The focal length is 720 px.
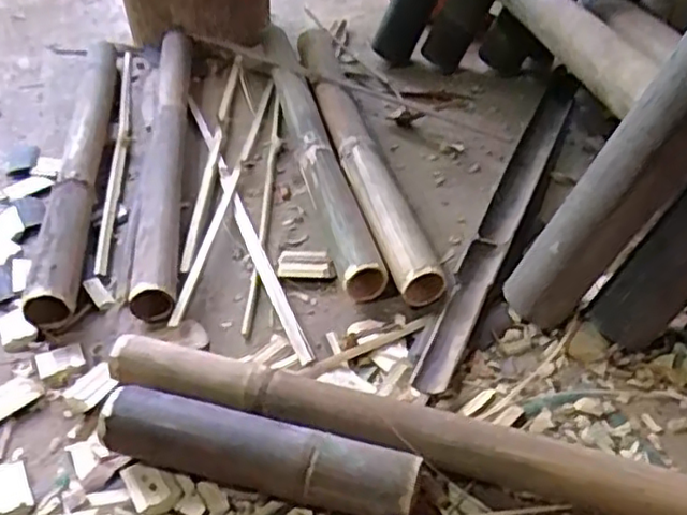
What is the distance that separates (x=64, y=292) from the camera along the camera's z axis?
738 millimetres

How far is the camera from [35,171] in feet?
3.12

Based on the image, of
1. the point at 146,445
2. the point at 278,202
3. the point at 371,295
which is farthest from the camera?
the point at 278,202

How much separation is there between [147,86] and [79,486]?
2.279 ft

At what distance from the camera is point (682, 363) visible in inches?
27.65

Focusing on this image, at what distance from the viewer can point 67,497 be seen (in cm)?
60.3

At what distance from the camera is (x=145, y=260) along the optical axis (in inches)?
30.16

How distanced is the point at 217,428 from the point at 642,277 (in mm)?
415

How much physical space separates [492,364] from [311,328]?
19.3 cm

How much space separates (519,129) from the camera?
3.342 ft

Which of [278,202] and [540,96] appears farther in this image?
[540,96]

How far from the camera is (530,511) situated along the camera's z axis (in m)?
0.59

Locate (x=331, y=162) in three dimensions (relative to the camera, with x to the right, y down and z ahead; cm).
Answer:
(-1.5, -11.9, 90.3)

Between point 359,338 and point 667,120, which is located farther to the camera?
point 359,338

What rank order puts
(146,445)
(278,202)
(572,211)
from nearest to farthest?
(146,445), (572,211), (278,202)

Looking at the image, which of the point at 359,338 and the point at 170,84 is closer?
the point at 359,338

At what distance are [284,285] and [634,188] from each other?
0.37 m

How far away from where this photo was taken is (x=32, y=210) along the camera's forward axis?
903 mm

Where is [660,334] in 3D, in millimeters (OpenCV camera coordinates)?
(314, 76, 716)

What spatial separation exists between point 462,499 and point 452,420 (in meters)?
0.07

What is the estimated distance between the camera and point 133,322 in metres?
0.76

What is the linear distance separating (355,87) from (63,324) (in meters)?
0.57

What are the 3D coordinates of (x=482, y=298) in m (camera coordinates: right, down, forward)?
(0.145, 0.043, 0.754)
